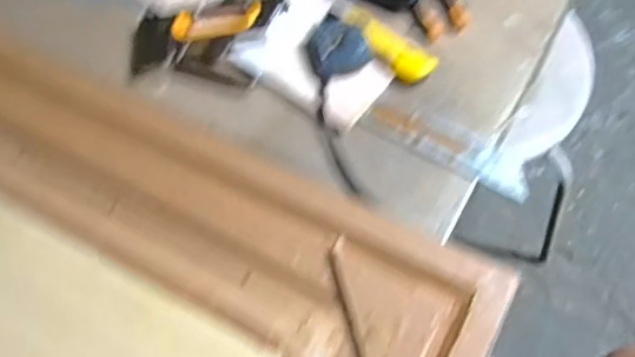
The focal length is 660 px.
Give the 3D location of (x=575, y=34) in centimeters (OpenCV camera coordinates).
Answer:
(44.8, -24.9, 109.7)

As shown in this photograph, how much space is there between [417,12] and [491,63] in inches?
4.19

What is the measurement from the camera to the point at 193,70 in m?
0.78

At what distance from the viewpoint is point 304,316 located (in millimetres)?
606

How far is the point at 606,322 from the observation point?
54.65 inches

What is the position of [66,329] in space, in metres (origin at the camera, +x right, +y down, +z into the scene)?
(-0.223, 0.133, 0.624)

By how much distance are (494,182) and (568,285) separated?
87.1cm

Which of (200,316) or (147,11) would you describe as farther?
(147,11)

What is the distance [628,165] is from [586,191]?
4.79 inches

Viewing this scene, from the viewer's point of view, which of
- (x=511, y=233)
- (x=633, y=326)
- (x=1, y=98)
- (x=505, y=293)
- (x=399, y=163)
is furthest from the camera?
(x=511, y=233)

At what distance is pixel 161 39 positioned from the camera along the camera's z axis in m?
0.77

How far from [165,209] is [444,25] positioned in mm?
373

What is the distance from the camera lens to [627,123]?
1529 millimetres

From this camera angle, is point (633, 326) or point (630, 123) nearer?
point (633, 326)

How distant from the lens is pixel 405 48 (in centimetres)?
72.9

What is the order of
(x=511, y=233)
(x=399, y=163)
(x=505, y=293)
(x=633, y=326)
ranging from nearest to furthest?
(x=505, y=293) → (x=399, y=163) → (x=633, y=326) → (x=511, y=233)

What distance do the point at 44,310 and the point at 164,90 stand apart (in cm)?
26.7

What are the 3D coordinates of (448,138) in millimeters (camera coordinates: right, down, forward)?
(141, -43, 698)

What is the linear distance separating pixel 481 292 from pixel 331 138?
0.763 feet

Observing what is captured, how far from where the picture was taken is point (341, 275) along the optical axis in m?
0.62

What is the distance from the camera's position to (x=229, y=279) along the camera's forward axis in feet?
2.08

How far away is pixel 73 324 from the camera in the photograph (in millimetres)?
626

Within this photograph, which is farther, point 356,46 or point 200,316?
point 356,46
